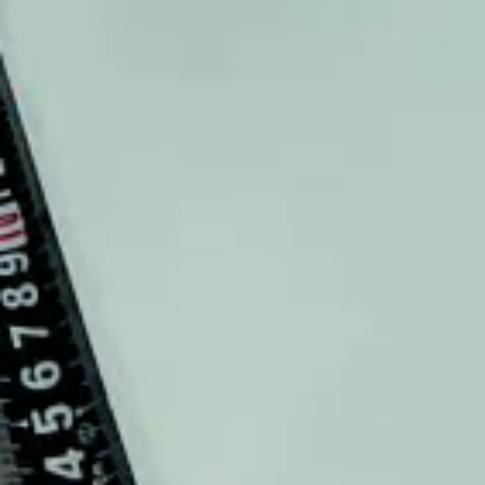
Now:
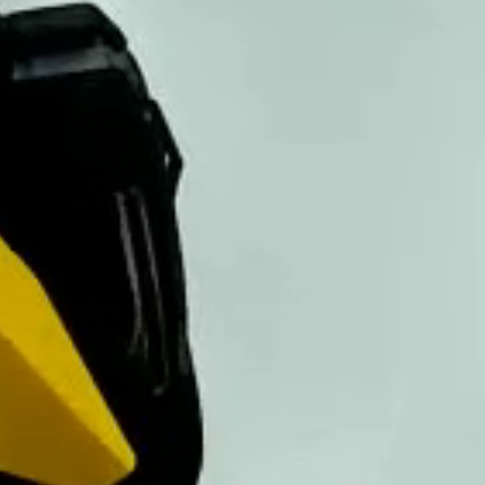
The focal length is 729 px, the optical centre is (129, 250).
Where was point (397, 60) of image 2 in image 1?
out of view
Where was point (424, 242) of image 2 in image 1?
out of view
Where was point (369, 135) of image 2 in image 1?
out of view
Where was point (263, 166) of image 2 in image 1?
out of view
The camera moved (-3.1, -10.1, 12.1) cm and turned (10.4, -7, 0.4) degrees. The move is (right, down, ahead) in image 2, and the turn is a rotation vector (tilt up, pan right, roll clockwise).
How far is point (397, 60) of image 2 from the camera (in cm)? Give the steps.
In image 1: out of view, so can't triangulate
Estimated depth ≈ 29.4 cm
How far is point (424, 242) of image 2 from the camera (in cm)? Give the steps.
In image 1: out of view, so can't triangulate
Estimated depth ≈ 20.7 cm
